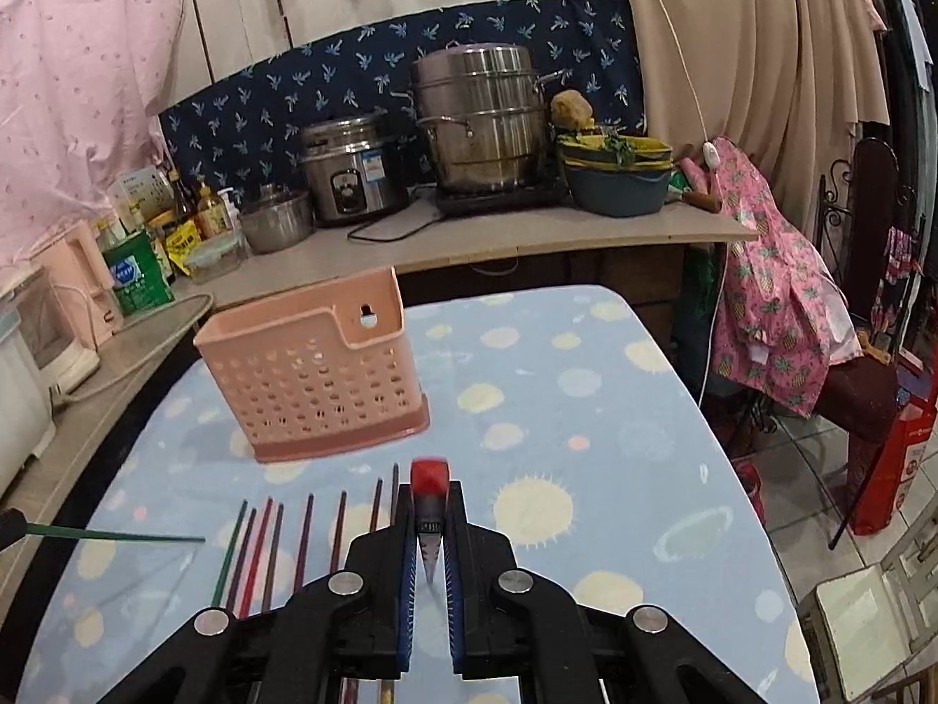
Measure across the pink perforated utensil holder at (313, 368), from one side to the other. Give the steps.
Physical size: about 16.1 cm
Edges: (290, 291), (331, 454)
Size in pixels = sqrt((331 - 290)^2 + (454 - 291)^2) = 168 px
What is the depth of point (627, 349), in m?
0.450
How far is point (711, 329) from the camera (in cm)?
82.8
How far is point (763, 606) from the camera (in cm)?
20.0
